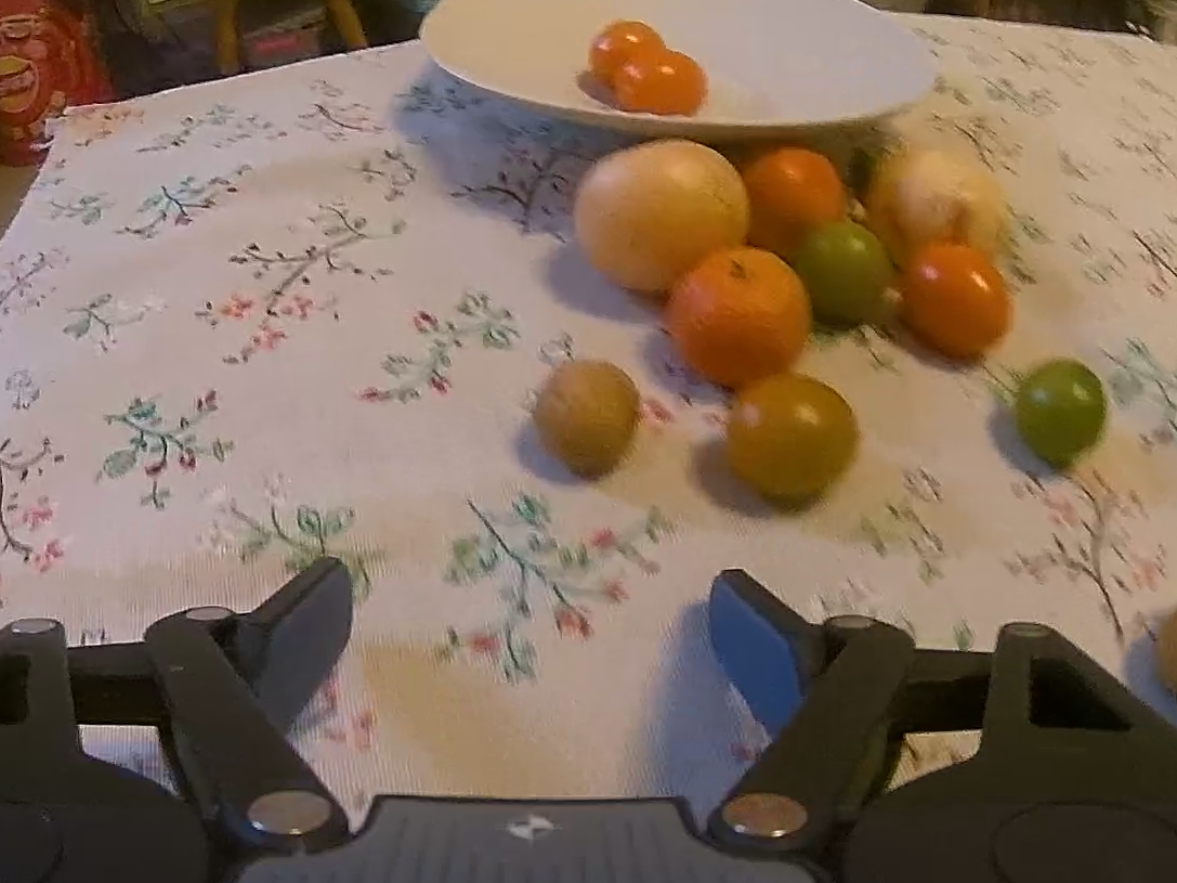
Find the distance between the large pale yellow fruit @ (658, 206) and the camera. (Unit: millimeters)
Approximately 210 mm.
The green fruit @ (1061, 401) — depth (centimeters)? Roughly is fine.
Approximately 17 cm.
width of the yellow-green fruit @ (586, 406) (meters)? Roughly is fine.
Approximately 0.02 m.
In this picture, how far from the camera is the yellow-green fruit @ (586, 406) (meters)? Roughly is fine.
Approximately 0.18 m.
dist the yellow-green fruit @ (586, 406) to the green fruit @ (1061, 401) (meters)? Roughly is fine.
Approximately 0.12 m.
